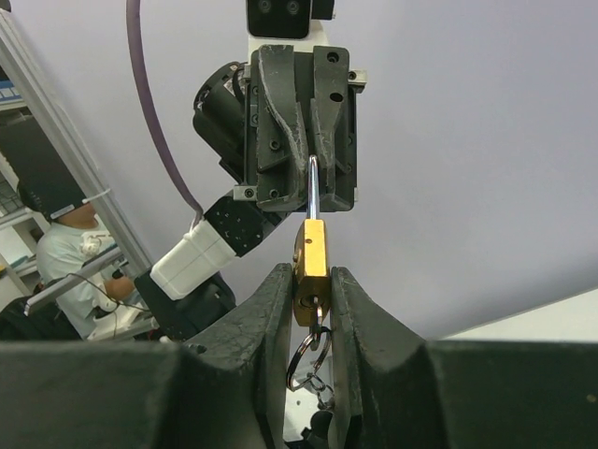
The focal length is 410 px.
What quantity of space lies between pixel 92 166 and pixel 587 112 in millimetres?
882

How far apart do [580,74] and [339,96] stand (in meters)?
0.649

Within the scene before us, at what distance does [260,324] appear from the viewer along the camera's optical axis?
89 millimetres

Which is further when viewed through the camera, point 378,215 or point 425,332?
point 425,332

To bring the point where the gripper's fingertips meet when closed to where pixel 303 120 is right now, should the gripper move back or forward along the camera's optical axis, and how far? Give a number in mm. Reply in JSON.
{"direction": "forward", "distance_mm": 63}

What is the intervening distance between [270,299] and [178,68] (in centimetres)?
66.2

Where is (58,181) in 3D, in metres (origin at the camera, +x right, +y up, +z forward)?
(-0.506, 0.090, 0.875)

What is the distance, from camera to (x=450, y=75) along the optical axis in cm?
66.8

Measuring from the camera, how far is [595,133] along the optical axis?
69.7 cm

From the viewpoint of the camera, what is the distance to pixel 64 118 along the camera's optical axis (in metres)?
0.705

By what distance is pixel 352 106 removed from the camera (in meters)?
0.272

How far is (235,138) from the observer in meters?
0.338

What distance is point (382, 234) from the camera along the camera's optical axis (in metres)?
0.789

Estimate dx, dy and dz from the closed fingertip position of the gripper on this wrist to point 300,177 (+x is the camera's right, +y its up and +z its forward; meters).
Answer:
(-0.004, 0.038, 0.024)

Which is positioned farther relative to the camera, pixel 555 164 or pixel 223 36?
pixel 555 164

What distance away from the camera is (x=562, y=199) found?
29.49 inches

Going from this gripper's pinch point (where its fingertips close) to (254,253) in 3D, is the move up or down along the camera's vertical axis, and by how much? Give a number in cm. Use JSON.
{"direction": "down", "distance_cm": 3.9}

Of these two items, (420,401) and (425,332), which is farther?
(425,332)

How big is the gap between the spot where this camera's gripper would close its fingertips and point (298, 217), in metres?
0.632

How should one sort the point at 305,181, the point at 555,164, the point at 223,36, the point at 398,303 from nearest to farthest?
1. the point at 305,181
2. the point at 223,36
3. the point at 555,164
4. the point at 398,303

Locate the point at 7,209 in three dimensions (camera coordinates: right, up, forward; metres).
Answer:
(-1.770, 0.094, 2.530)

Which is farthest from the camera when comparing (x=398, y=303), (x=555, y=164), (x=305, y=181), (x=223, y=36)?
(x=398, y=303)

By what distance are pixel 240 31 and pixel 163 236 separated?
15.74 inches

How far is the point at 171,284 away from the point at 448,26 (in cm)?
57.6

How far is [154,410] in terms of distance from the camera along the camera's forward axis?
31 millimetres

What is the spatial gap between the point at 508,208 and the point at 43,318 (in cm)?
248.4

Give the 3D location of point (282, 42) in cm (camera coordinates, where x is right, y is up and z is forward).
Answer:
(-1.1, 12.1, 27.0)
